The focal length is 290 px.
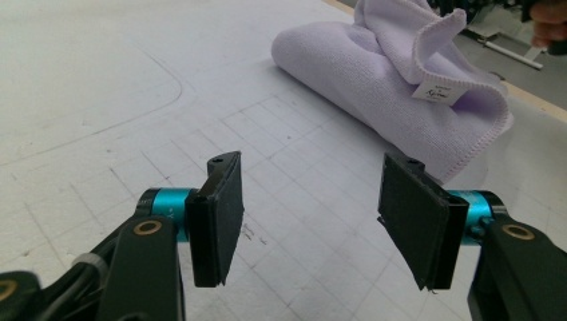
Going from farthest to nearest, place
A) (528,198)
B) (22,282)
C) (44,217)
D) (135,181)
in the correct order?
(528,198) > (135,181) > (44,217) > (22,282)

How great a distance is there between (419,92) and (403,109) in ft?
0.047

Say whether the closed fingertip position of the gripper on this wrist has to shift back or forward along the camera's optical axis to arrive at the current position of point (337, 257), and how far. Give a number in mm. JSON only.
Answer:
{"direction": "forward", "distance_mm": 41}

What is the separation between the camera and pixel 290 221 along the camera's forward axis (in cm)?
16.4

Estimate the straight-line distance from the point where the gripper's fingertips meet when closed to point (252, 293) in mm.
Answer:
62

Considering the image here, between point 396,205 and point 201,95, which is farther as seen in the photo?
point 201,95

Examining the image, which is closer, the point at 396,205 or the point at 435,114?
the point at 396,205

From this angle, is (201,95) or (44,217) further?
(201,95)

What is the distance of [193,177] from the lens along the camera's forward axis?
0.562ft

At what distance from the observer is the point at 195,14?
1.095ft

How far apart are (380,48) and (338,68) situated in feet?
0.158

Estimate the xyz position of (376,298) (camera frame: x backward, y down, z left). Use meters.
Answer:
(-0.143, 0.069, -0.046)

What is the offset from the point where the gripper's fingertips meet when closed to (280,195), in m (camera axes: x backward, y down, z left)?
(-0.062, 0.014, 0.012)

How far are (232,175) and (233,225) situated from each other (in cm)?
1.5

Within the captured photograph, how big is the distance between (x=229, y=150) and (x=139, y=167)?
0.179 ft

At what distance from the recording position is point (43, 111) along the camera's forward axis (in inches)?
7.20

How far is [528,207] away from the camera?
21.6cm

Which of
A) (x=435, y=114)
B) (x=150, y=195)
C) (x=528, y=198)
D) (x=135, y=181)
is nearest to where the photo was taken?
(x=150, y=195)

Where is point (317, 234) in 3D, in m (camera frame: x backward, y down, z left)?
(-0.162, 0.041, -0.019)

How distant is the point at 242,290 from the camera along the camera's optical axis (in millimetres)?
133

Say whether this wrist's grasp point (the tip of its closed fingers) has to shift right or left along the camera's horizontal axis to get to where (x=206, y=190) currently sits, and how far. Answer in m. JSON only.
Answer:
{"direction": "left", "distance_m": 0.029}

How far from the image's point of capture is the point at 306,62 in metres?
0.241

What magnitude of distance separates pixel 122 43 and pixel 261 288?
24.6 cm

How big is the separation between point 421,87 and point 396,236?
13.4cm

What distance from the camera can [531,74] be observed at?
7.844 ft

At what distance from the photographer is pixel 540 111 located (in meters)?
0.349

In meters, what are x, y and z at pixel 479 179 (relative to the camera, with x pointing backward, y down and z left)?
(-0.228, 0.015, -0.154)
